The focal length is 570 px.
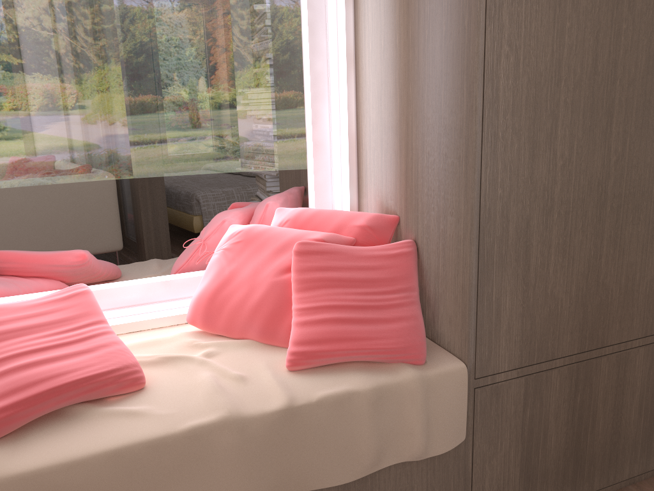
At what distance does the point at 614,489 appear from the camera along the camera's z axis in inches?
66.8

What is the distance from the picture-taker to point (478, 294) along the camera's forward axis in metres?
1.35

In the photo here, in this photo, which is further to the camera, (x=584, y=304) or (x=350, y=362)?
(x=584, y=304)

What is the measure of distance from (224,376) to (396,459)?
452mm

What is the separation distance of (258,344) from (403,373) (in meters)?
0.40

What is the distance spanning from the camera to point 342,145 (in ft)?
6.02

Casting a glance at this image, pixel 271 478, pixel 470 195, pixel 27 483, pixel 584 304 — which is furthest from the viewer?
pixel 584 304

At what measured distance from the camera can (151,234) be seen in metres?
1.73

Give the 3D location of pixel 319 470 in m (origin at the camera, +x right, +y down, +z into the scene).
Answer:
(-0.02, 0.50, 1.26)

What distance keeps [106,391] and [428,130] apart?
966mm

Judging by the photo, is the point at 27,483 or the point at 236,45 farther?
the point at 236,45

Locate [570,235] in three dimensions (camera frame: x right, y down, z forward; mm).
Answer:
(612, -25, 1423)

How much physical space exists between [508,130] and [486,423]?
732mm

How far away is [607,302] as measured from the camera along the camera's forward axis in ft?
5.00

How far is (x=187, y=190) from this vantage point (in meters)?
1.75

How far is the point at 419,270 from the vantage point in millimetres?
1534

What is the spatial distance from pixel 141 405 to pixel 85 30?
1.02m

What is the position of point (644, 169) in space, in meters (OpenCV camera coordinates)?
(0.83, -0.20, 1.48)

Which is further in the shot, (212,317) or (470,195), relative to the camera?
(212,317)

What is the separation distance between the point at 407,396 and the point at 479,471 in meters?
0.36

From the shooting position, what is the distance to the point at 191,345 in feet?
4.94

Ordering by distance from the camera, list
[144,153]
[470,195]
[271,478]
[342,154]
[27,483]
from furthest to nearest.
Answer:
[342,154], [144,153], [470,195], [271,478], [27,483]

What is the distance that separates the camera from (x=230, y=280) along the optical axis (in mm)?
1575
